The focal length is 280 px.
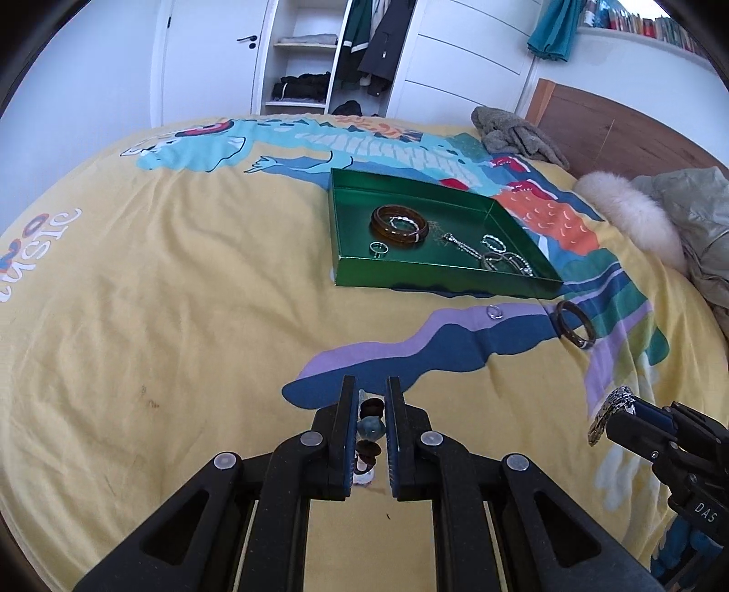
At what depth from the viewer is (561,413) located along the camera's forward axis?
0.21 metres

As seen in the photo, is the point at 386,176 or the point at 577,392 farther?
the point at 386,176

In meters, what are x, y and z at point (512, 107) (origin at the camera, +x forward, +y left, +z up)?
(1.178, -0.837, 1.200)

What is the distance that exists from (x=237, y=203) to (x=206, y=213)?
0.147 feet

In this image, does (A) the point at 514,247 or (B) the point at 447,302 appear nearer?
(B) the point at 447,302

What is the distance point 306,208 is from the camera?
0.34 metres

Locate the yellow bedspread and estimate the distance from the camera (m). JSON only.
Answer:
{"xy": [160, 296], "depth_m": 0.207}

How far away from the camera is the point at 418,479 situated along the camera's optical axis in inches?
2.60

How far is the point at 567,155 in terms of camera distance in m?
0.85

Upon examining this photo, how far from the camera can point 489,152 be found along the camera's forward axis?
0.74 metres

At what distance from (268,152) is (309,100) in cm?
119.3

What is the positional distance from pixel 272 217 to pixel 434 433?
1.028 feet

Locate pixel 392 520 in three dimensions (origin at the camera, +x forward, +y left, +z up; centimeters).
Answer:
(14.0, -1.3, -13.2)

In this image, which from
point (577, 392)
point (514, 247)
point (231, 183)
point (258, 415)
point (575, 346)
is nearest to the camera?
point (258, 415)

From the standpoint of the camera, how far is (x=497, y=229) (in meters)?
0.43

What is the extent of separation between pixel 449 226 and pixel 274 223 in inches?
9.75

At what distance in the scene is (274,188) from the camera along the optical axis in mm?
365

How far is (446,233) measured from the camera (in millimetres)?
361
